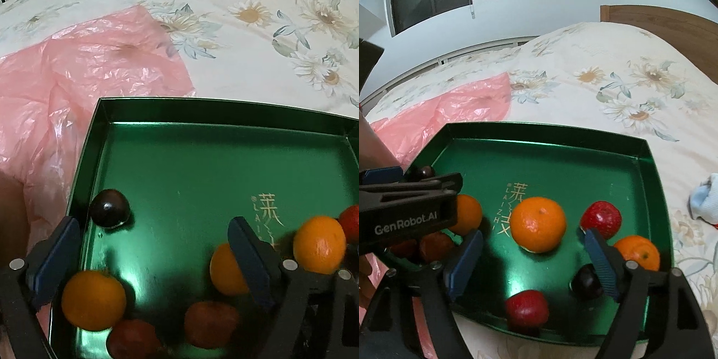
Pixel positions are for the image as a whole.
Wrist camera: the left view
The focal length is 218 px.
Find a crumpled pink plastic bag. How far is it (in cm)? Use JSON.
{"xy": [66, 91], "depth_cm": 21.2}
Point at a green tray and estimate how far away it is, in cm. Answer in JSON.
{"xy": [221, 106], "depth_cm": 18.4}
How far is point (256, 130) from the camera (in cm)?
19.7
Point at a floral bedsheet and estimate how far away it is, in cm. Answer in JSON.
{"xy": [256, 27], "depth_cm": 31.6}
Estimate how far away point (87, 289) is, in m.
0.100
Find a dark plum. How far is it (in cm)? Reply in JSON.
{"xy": [109, 212], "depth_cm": 14.2}
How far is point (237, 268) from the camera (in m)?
0.105
